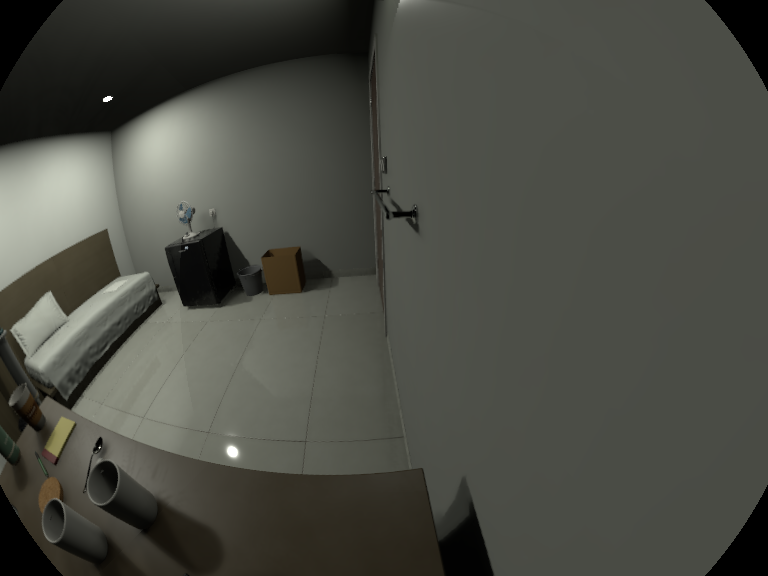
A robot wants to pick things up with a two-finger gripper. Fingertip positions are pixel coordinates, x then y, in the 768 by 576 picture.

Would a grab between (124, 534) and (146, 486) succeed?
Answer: No

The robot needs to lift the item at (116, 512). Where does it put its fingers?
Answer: [[106, 515], [127, 469]]

